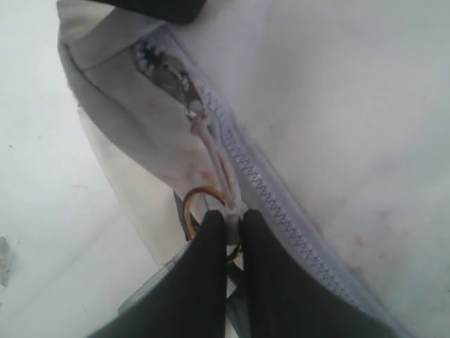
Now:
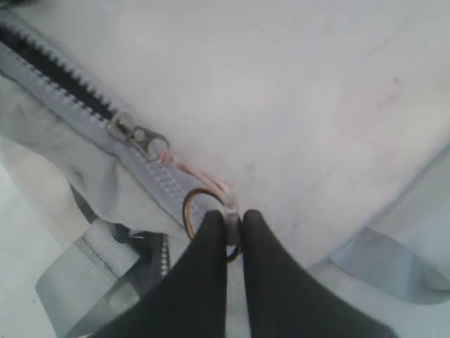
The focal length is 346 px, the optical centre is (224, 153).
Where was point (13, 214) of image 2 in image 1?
[103, 229]
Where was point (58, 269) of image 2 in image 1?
hidden
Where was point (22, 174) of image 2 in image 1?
[116, 186]
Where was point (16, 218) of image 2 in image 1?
[106, 234]
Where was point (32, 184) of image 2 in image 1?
[125, 198]
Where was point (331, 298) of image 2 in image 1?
on the gripper
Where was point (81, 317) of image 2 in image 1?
out of view
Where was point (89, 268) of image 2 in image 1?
hidden
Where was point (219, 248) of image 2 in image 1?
on the gripper
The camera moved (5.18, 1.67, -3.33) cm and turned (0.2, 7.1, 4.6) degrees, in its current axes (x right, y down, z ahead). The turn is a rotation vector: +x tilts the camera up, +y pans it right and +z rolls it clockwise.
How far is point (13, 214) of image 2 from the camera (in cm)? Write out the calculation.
Same point in image 1: (103, 229)
Lens distortion: small
Corrected for the turn = (103, 229) rotated by (-0.2, -7.1, -4.6) degrees = (59, 246)
Disparity in x = 59 − 13 = 46 px
Pixels from centre = 59 − 224 = -165 px
Depth = (focal length × move right − pixels from centre × move ahead) / disparity = (346 × 5.18 − (-165) × (-3.33)) / 46 = (1792.28 − 549.45) / 46 = 1242.83 / 46 = 27.0 cm
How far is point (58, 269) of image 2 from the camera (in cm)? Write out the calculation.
Same point in image 1: hidden, so can't triangulate
Estimated depth ≈ 22.6 cm
